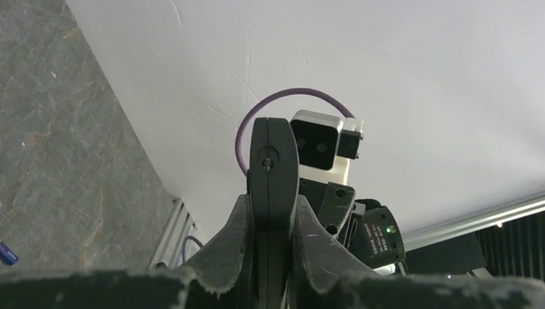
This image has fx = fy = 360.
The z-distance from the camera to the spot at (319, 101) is 743 mm.
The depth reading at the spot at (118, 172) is 608 mm.
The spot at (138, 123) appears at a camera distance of 734 mm.
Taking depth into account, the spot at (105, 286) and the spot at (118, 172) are 624 mm apart.
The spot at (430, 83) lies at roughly 731 mm from the camera.
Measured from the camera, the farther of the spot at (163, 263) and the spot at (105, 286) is the spot at (163, 263).
